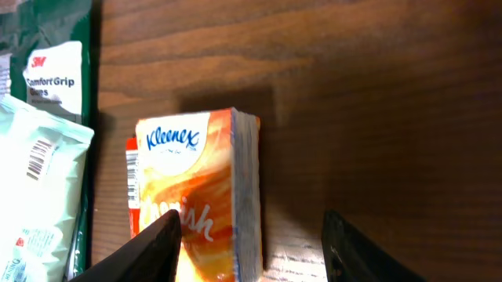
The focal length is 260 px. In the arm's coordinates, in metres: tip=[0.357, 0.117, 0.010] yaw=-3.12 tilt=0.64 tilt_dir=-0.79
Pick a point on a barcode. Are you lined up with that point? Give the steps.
Barcode: at (41, 151)
Spot straight below the gripper: (248, 233)
Error right in the image ~ -0.136 m
Error up in the image ~ 0.028 m
Image right, in the arm's axes = (cos(yaw), sin(yaw)) = (cos(-3.12), sin(-3.12)) = (-1.000, -0.022)
Image up, in the arm's axes = (-sin(yaw), cos(yaw)) = (0.022, -1.000)
Move = error right * image right + error up * image up = -0.136 * (-1.000, -0.022) + 0.028 * (0.022, -1.000) = (0.137, -0.025) m
New position = tip + move = (0.357, 0.117) + (0.137, -0.025) = (0.494, 0.092) m
Distance to move = sqrt(0.137**2 + (-0.025)**2) = 0.139 m
Lined up (within 0.02 m)? 0.139 >= 0.02, so no
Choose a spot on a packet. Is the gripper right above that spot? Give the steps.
Packet: at (198, 147)
Spot straight below the gripper: (248, 233)
Error right in the image ~ -0.016 m
Error up in the image ~ 0.032 m
Image right, in the arm's axes = (cos(yaw), sin(yaw)) = (cos(-3.12), sin(-3.12)) = (-1.000, -0.022)
Image up, in the arm's axes = (-sin(yaw), cos(yaw)) = (0.022, -1.000)
Move = error right * image right + error up * image up = -0.016 * (-1.000, -0.022) + 0.032 * (0.022, -1.000) = (0.017, -0.032) m
New position = tip + move = (0.357, 0.117) + (0.017, -0.032) = (0.374, 0.085) m
Distance to move = sqrt(0.017**2 + (-0.032)**2) = 0.036 m
Lined up (within 0.02 m)? 0.036 >= 0.02, so no
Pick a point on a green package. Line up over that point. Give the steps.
Green package: at (44, 24)
Spot straight below the gripper: (248, 233)
Error right in the image ~ -0.173 m
Error up in the image ~ 0.120 m
Image right, in the arm's axes = (cos(yaw), sin(yaw)) = (cos(-3.12), sin(-3.12)) = (-1.000, -0.022)
Image up, in the arm's axes = (-sin(yaw), cos(yaw)) = (0.022, -1.000)
Move = error right * image right + error up * image up = -0.173 * (-1.000, -0.022) + 0.120 * (0.022, -1.000) = (0.176, -0.116) m
New position = tip + move = (0.357, 0.117) + (0.176, -0.116) = (0.533, 0.001) m
Distance to move = sqrt(0.176**2 + (-0.116)**2) = 0.211 m
Lined up before the move (within 0.02 m)? 0.211 >= 0.02, so no
